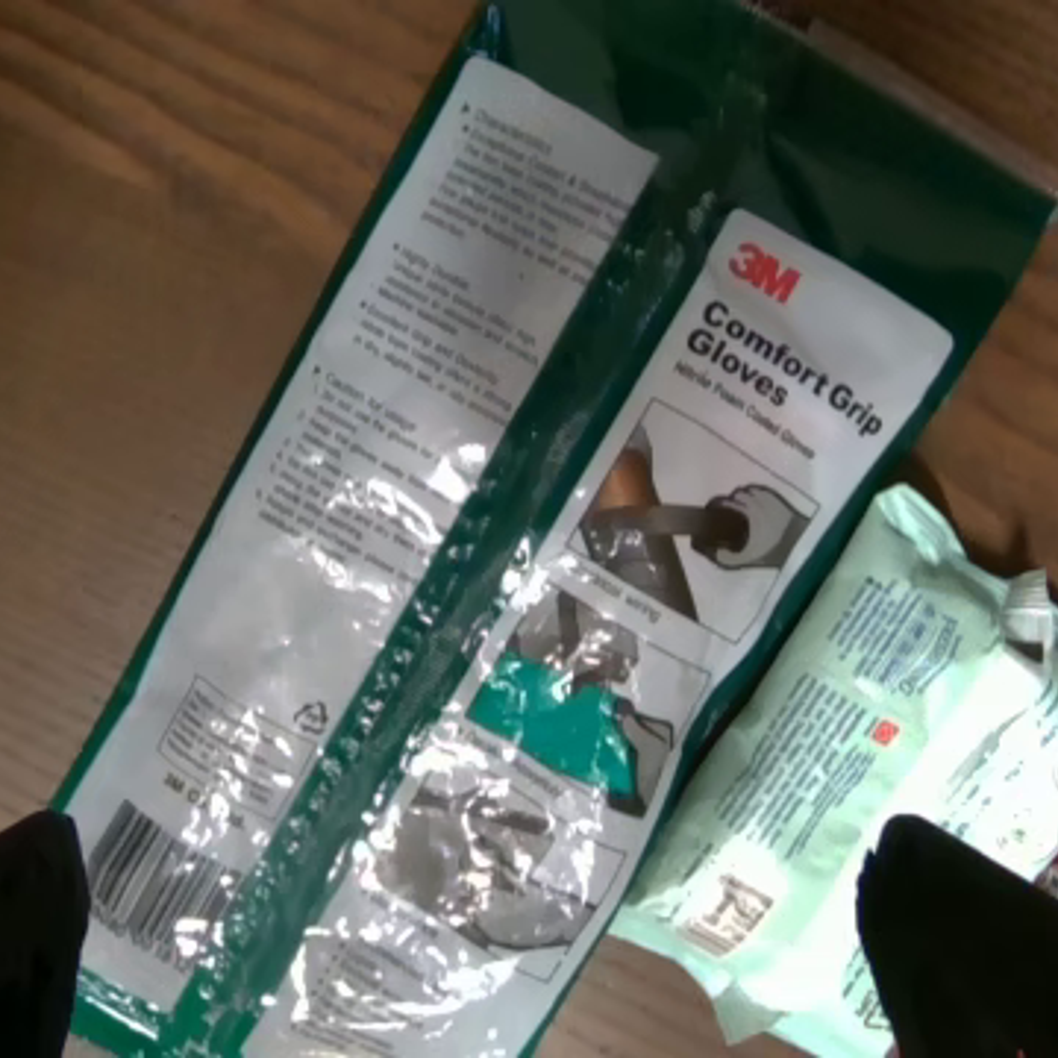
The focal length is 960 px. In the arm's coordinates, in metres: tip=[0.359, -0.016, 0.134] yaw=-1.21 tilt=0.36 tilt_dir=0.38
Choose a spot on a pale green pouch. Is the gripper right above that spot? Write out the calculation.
Pale green pouch: pixel (938, 709)
Going straight down, the gripper lands at: (467, 621)
Gap right in the picture ≈ 0.106 m
Gap up in the picture ≈ -0.017 m
Picture right, in the arm's axes = (cos(yaw), sin(yaw)) = (cos(-1.21), sin(-1.21)) = (0.353, -0.936)
Picture up, in the arm's axes = (-sin(yaw), cos(yaw)) = (0.936, 0.353)
Move = gap right · picture right + gap up · picture up = 0.106 · (0.353, -0.936) + (-0.017) · (0.936, 0.353) = (0.022, -0.105) m
Goal = tip + move = (0.359, -0.016) + (0.022, -0.105) = (0.381, -0.121) m
Distance to move = √(0.022² + (-0.105)²) = 0.107 m
Lined up (within 0.02 m)? 0.107 ≥ 0.02, so no
